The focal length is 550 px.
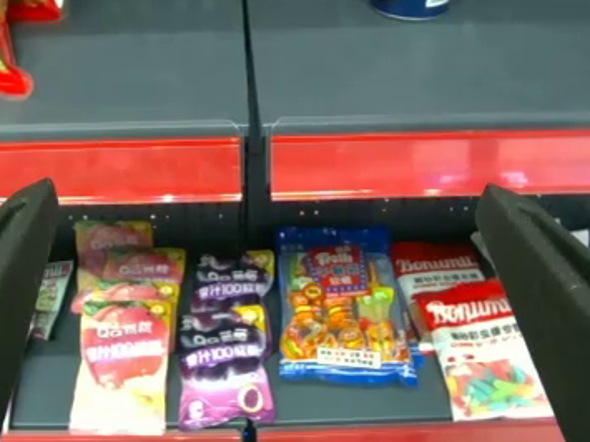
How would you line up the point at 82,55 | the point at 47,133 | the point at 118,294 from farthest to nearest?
the point at 118,294
the point at 82,55
the point at 47,133

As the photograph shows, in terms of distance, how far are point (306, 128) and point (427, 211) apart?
501 mm

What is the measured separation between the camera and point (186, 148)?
0.314 m

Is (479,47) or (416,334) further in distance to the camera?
(416,334)

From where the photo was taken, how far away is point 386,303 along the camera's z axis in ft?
2.274

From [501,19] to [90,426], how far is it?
56.5 cm

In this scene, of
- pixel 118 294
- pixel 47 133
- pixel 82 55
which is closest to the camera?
pixel 47 133

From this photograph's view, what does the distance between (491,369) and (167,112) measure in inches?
19.72

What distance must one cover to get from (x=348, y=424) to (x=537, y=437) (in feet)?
0.717

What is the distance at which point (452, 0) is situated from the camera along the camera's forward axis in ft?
1.567

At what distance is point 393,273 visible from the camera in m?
0.735

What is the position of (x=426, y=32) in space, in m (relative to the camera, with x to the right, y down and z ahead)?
(0.097, -0.142, 0.429)

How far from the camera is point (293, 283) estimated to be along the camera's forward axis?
0.697 m

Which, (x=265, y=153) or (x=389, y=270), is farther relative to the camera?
(x=389, y=270)

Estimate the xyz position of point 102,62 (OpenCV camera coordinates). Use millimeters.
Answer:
(-139, -113, 378)

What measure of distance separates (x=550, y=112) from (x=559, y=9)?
0.582ft

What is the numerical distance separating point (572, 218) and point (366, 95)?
0.609 meters

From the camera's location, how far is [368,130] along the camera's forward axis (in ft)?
1.063

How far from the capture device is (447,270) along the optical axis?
0.753 m

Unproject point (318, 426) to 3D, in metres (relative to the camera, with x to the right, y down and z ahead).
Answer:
(0.023, 0.228, 0.608)

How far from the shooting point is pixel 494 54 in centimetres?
40.5

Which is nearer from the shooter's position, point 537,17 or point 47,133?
point 47,133

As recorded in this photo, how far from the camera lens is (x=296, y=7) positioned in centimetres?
45.8
